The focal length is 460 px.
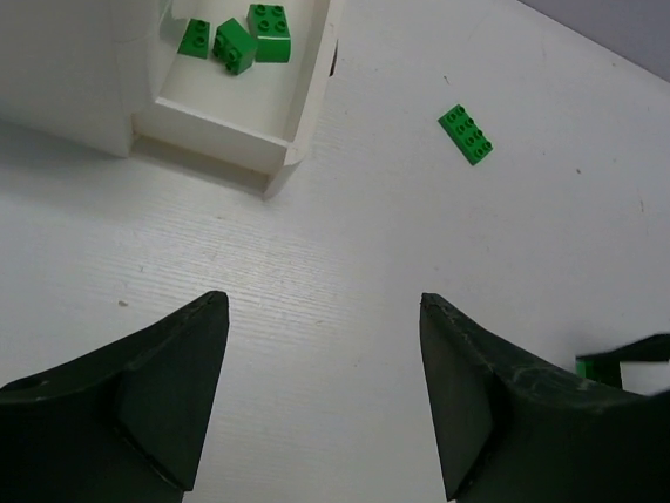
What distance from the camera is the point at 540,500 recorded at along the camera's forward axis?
6.5 cm

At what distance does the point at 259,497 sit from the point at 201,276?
6.99 inches

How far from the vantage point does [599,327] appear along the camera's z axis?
517 mm

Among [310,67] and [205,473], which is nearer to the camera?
[205,473]

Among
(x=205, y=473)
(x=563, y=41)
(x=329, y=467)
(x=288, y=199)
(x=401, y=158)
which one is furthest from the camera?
(x=563, y=41)

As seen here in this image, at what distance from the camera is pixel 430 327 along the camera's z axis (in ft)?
0.433

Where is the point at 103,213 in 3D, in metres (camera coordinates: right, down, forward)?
(-0.180, -0.029, 0.358)

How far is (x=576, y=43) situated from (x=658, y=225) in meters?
0.270

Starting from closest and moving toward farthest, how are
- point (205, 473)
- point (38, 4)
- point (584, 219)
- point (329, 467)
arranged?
point (38, 4), point (205, 473), point (329, 467), point (584, 219)

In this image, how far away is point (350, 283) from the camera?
41.9 centimetres

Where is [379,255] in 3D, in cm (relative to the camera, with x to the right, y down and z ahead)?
(4.2, 0.3, 43.7)

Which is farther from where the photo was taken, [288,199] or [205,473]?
[288,199]

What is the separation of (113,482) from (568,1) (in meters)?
0.714

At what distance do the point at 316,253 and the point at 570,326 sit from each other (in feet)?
0.988

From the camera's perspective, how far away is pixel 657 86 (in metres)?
0.671

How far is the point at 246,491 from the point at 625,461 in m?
0.355

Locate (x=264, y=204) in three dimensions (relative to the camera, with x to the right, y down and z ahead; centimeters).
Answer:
(-6.2, -4.1, 40.7)

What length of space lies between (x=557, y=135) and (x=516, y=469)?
0.585 metres

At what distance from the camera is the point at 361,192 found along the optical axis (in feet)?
1.461

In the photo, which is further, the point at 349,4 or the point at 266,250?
the point at 349,4

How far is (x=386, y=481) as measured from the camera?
1.276ft

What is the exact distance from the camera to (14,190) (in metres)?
0.339

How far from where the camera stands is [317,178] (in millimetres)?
431
